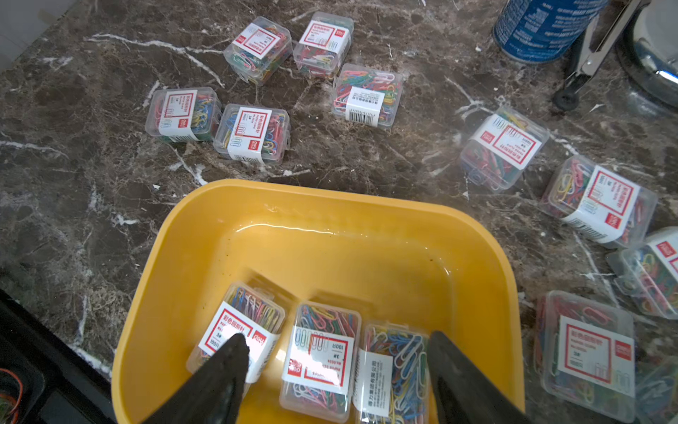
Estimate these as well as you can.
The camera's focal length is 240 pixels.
Sideways direction to move the gripper away from the blue-labelled tin can at (537, 27)?
Answer:
left
Across the image, toward the blue-labelled tin can at (537, 27), which way does the yellow tray at (406, 262) need to go? Left or right?
Answer:
right
Judging by the image, which way, down or up, should the blue-labelled tin can at (537, 27) go to reach the yellow tray at (406, 262)?
Answer:
down
